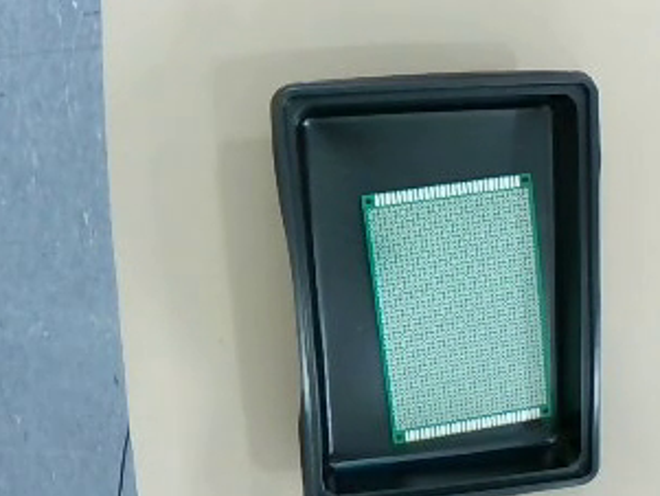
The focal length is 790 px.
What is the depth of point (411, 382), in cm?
36.6
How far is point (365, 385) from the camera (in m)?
0.364
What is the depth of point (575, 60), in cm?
35.0
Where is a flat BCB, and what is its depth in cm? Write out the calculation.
Position in the image: (457, 308)
Edges: (445, 185), (476, 429)
Span in the image = sqrt((476 - 445)**2 + (429 - 185)**2) = 246 px
True span ~ 11.7 cm
Distance from the camera = focal length * true span / span in the image = 790 * 11.7 / 246 = 37.6 cm
